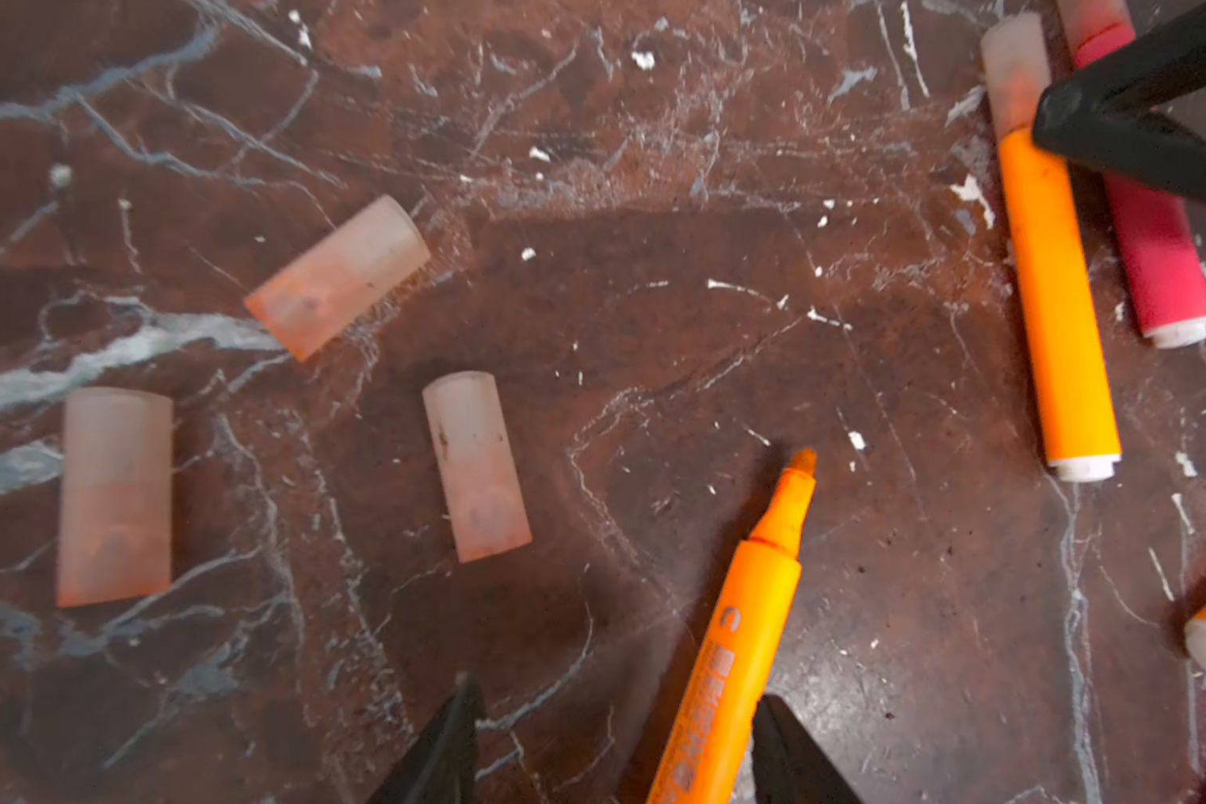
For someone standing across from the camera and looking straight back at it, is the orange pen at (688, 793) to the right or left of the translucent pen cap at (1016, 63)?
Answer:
right
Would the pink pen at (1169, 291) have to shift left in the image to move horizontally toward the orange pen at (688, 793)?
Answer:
yes
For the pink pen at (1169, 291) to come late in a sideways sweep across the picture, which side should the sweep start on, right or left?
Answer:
left
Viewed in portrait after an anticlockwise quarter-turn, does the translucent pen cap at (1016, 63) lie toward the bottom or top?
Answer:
top
